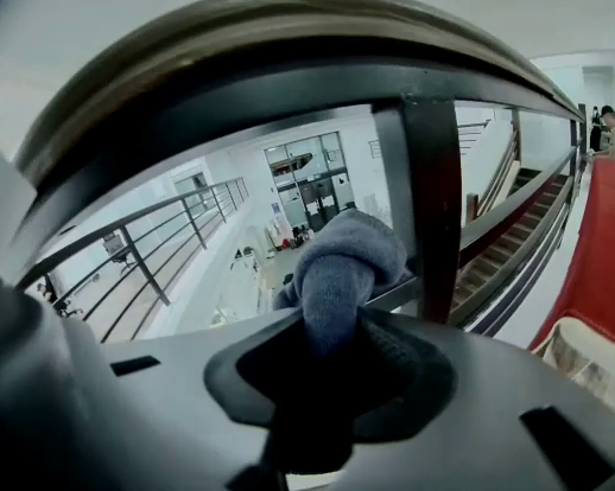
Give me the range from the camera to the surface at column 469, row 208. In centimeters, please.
218.3 centimeters
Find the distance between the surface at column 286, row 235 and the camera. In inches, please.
338.7 inches
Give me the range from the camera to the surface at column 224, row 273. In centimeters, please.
267.4 centimeters
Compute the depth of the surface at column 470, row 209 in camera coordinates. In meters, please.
2.164 meters
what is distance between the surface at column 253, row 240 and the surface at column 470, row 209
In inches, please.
304.8 inches
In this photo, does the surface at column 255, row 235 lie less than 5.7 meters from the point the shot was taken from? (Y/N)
N
